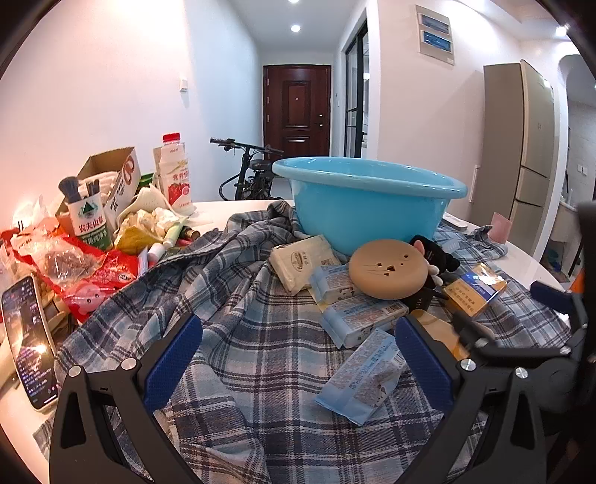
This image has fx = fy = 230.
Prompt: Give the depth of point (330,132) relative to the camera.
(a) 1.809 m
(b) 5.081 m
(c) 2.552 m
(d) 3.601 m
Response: (d) 3.601 m

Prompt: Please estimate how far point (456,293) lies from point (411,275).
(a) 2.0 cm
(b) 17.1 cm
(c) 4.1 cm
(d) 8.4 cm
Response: (d) 8.4 cm

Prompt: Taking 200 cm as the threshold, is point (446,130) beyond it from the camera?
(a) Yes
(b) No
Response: (b) No

